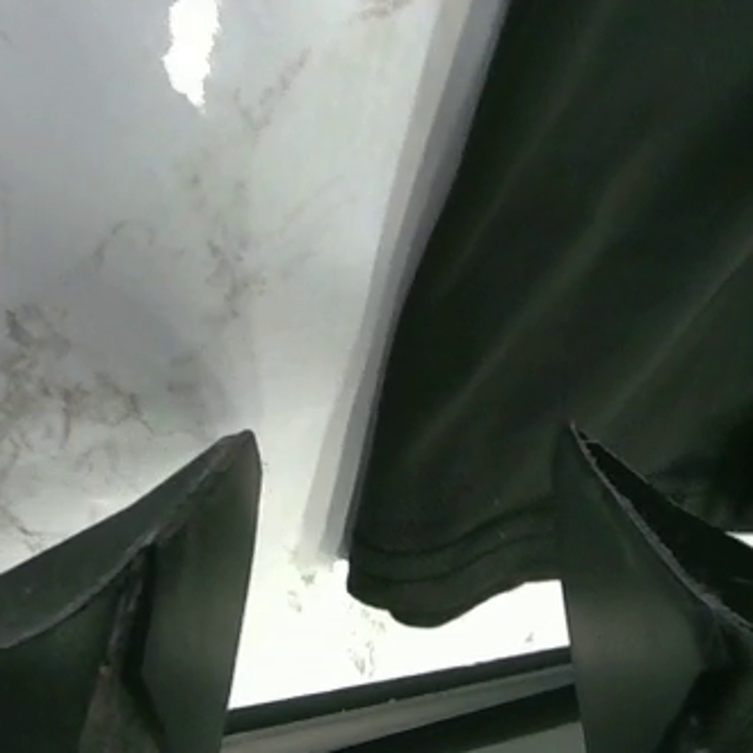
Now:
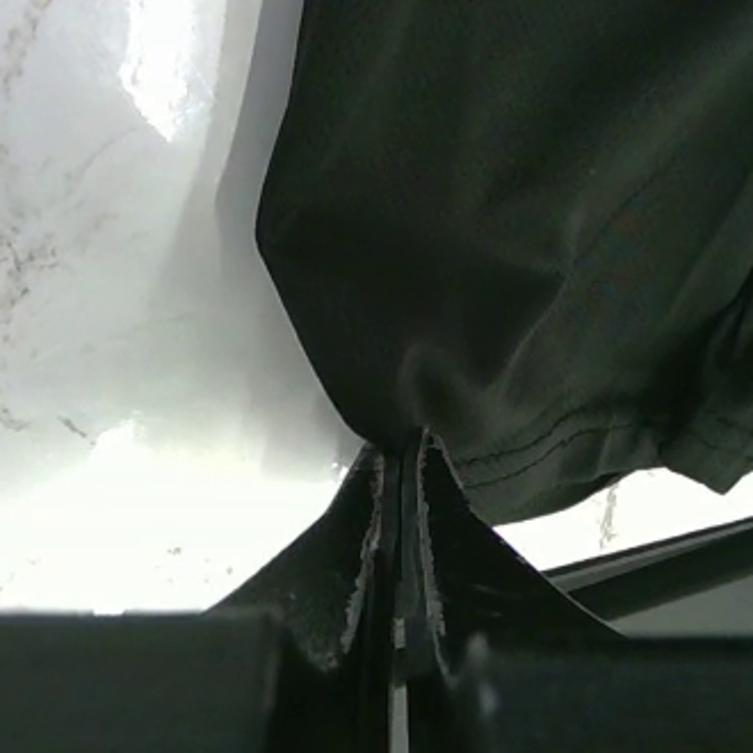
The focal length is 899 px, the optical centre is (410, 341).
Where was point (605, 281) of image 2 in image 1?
[699, 345]
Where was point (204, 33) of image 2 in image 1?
[406, 102]
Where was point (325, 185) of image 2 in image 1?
[484, 239]
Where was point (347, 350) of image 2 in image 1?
[487, 389]
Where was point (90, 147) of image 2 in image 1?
[306, 191]
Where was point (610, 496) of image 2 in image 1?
hidden
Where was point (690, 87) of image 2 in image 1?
out of view
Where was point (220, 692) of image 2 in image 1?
on the gripper
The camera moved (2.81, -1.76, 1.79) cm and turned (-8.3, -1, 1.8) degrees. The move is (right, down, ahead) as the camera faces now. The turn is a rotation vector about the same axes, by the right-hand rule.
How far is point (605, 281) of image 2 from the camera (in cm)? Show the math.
Match in image 1: (699, 345)
Lens distortion: small
With the camera's turn undone = (699, 345) rotated by (8.3, 1, -1.8) degrees = (718, 204)
Shift in x = 718 − 605 = 113 px
Pixels from centre = 718 − 410 = 308 px
Depth = (focal length × move right − pixels from centre × move ahead) ÷ shift = (899 × 2.81 − 308 × 1.79) ÷ 113 = (2526.19 − 551.32) ÷ 113 = 1974.87 ÷ 113 = 17.5 cm
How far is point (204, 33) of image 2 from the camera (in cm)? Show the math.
Match in image 1: (406, 102)
Lens distortion: small
With the camera's turn undone = (406, 102) rotated by (8.3, 1, -1.8) degrees = (412, -44)
Shift in x = 412 − 204 = 208 px
Pixels from centre = 412 − 410 = 2 px
Depth = (focal length × move right − pixels from centre × move ahead) ÷ shift = (899 × 2.81 − 2 × 1.79) ÷ 208 = (2526.19 − 3.58) ÷ 208 = 2522.61 ÷ 208 = 12.1 cm
